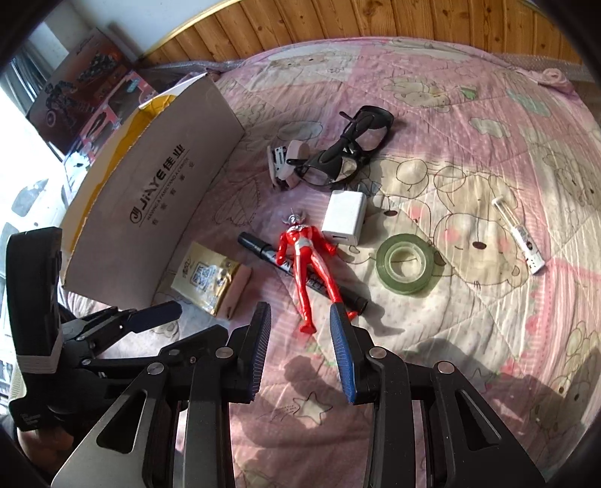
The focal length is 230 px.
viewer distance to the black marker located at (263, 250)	20.8 centimetres
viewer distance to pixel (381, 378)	6.4 centimetres
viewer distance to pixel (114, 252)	18.8 centimetres
